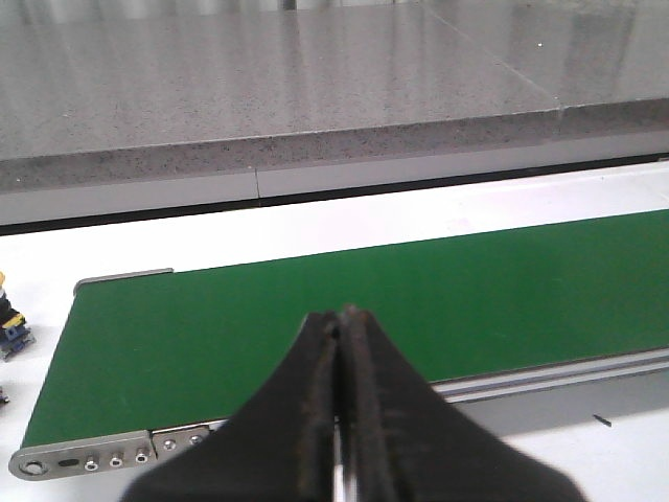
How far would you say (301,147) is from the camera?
597 mm

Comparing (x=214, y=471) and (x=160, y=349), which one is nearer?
(x=214, y=471)

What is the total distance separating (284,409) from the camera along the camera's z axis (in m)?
0.076

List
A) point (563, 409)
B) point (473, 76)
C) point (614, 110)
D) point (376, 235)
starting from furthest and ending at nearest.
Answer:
point (473, 76) > point (614, 110) > point (376, 235) > point (563, 409)

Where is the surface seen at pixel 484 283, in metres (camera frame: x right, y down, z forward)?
(0.118, 0.045, 0.408)

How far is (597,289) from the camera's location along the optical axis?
1.302 ft

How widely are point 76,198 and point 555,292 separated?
1.698ft

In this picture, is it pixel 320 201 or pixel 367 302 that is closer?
pixel 367 302

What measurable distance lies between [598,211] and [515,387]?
1.130 feet

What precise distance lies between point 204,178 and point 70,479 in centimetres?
34.5

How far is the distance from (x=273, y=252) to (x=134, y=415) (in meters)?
0.265

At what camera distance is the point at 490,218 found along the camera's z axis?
60.2cm

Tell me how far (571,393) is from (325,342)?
14.52 inches

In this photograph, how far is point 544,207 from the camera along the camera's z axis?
2.017 feet

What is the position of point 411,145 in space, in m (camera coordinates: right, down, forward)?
(0.091, -0.098, 0.616)

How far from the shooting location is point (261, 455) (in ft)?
0.210

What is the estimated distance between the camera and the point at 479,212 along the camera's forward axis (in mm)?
611

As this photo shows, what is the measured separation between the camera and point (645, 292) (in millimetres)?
392

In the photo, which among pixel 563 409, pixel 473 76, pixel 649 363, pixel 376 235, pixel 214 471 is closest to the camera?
pixel 214 471

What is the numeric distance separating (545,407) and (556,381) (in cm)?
5.5

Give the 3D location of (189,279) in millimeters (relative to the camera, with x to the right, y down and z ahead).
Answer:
(-121, 43, 425)

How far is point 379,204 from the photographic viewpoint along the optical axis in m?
0.633

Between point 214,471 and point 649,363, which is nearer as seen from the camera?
point 214,471
